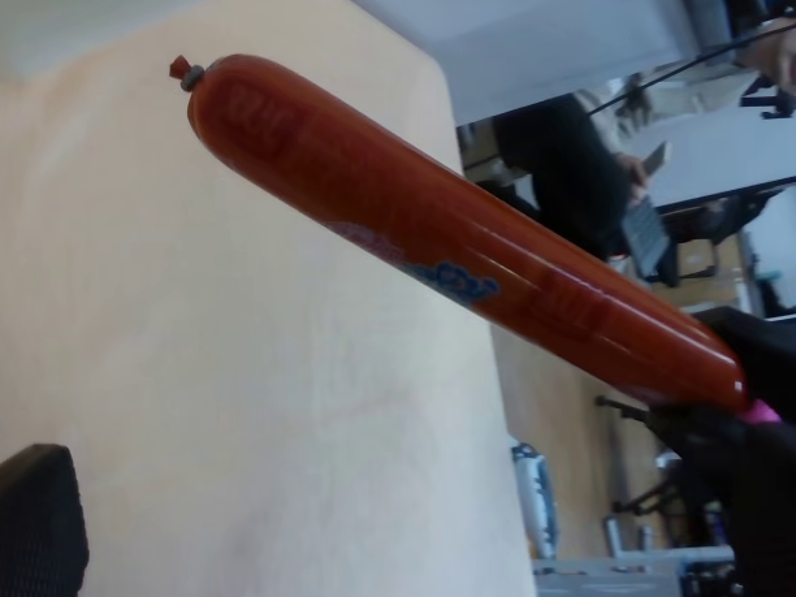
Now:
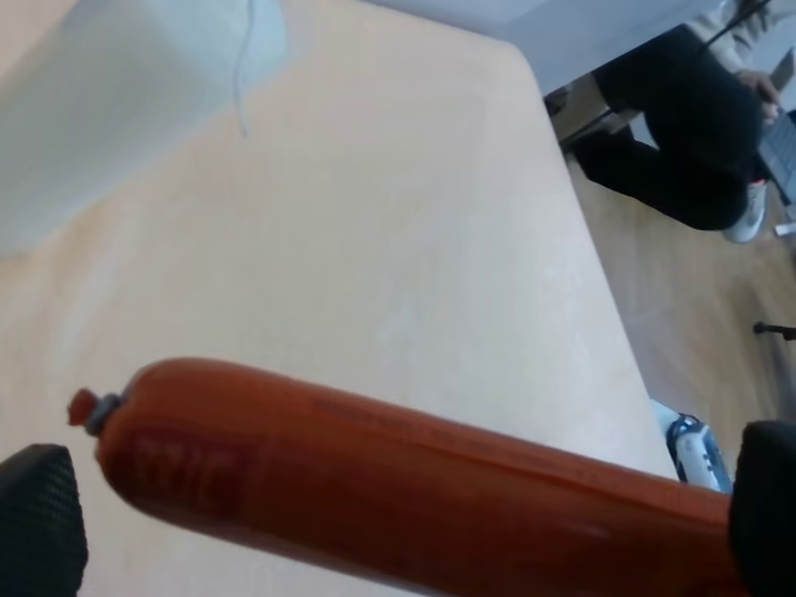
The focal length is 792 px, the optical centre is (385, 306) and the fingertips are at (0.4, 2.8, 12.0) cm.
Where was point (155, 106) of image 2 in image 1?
out of view
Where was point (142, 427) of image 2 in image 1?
[237, 76]
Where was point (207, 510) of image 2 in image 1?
[266, 149]
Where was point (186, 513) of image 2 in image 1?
[246, 154]
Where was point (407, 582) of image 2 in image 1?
[375, 235]
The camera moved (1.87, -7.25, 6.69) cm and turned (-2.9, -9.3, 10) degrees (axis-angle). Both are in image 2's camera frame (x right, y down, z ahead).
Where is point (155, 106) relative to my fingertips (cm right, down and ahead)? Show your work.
In image 1: out of view, so can't triangulate
Depth by eye ≈ 21.6 cm
Right of the camera = (x - centre x) · depth / focal length = (155 - 385) · 21.6 / 792 = -6.3 cm
Down from the camera = (y - centre y) · depth / focal length = (106 - 306) · 21.6 / 792 = -5.5 cm
From the fingertips = (right, down, depth) - fingertips = (-6.3, -5.5, 21.6) - (0.4, 2.8, 12.0) = (-6.7, -8.3, 9.6) cm
If I closed now, would that point be between the fingertips? no
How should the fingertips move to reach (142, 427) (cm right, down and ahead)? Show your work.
In image 1: (237, 76)
Lens distortion: small
Corrected for the turn = (237, 76) rotated by (2.9, 9.3, -10) degrees = (325, 55)
Shift in y = 55 - 427 = -372 px
Pixels from centre = 55 - 306 = -251 px
Depth = (focal length · move down - pixels from centre · move ahead) / shift = (792 · (-7.25) - (-251) · 6.69) / (-372) = (-5742 - (-1679.19)) / (-372) = -4062.81 / (-372) = 10.9 cm
Right of the camera = (x - centre x) · depth / focal length = (142 - 385) · 10.9 / 792 = -3.3 cm
Down from the camera = (y - centre y) · depth / focal length = (427 - 306) · 10.9 / 792 = 1.7 cm
From the fingertips = (right, down, depth) - fingertips = (-3.3, 1.7, 10.9) - (0.4, 2.8, 12.0) = (-3.7, -1.1, -1.1) cm
If I closed now, would that point be between the fingertips? maybe
